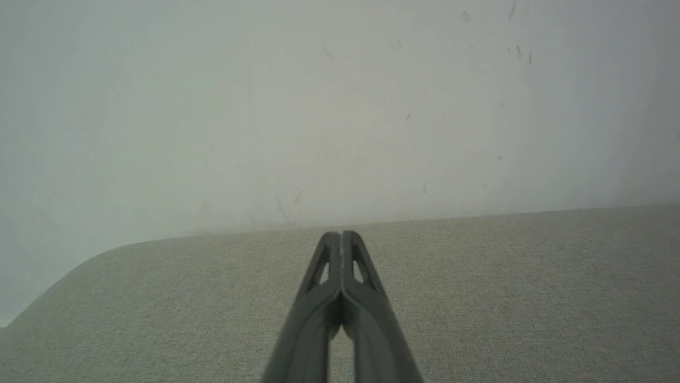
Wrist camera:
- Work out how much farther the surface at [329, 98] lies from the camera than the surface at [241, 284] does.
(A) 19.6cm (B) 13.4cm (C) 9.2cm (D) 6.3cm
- (B) 13.4cm
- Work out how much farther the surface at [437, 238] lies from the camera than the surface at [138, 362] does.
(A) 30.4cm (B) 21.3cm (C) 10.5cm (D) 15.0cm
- (C) 10.5cm
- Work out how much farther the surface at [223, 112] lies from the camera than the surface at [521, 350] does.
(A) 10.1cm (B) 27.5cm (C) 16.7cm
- (B) 27.5cm
